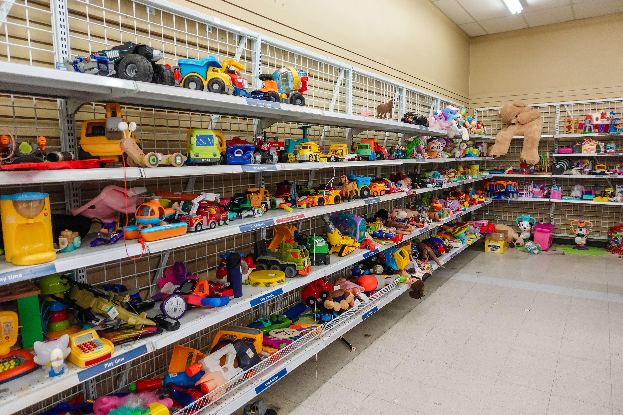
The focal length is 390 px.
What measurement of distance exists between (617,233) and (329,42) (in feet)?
18.7

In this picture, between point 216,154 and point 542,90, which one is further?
point 542,90

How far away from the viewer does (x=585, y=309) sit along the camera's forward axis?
4.20 meters

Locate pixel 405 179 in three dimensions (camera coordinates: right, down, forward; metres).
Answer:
(1.14, -0.34, 4.70)

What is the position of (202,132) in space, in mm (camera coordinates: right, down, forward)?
(-629, -435, 2232)

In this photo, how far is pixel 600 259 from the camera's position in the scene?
6.20 m

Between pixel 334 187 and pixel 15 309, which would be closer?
pixel 15 309

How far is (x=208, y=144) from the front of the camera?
2238 millimetres

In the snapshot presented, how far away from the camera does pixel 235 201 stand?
8.63 ft

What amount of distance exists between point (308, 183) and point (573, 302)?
10.9 ft

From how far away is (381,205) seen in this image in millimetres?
5141

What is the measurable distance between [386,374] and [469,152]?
4.47 m

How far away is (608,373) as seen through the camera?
9.66ft

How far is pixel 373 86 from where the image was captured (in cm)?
480

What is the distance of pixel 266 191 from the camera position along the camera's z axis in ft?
9.57

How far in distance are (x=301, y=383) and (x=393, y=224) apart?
2.13 metres

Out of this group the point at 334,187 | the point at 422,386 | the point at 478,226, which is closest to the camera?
the point at 422,386

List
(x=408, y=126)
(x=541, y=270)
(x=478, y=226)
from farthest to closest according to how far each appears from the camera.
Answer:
(x=478, y=226) > (x=541, y=270) > (x=408, y=126)

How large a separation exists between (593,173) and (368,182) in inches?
199

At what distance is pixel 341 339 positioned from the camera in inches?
139

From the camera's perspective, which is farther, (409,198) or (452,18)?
(452,18)

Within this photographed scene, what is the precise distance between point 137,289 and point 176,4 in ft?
6.06

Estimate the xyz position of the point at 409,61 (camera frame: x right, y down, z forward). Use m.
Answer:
(1.41, -2.11, 5.60)
